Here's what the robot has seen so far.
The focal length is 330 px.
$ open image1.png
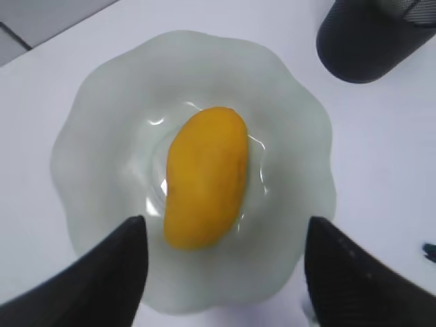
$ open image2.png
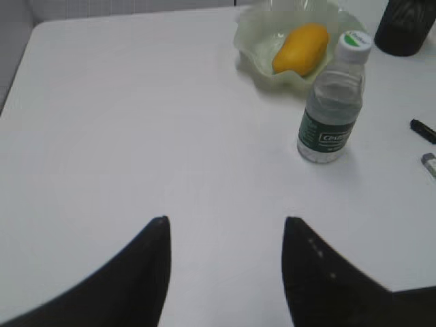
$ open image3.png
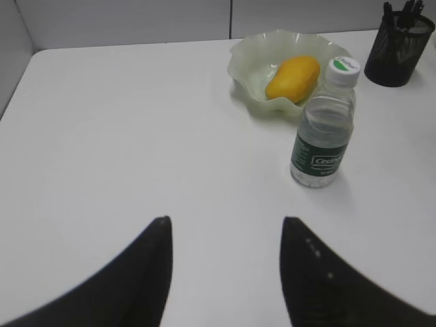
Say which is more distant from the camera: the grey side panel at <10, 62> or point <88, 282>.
grey side panel at <10, 62>
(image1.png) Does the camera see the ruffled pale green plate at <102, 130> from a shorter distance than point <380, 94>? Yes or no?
Yes
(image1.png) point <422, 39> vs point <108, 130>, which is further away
point <108, 130>
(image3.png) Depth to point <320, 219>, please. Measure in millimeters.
399
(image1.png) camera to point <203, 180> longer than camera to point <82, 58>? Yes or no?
No
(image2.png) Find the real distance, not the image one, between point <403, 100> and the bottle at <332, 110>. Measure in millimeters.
211
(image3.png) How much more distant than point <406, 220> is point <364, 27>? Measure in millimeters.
337
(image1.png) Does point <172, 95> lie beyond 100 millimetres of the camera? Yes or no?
Yes
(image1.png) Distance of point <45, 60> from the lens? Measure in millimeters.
319
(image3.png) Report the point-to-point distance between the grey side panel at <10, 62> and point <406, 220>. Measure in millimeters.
640
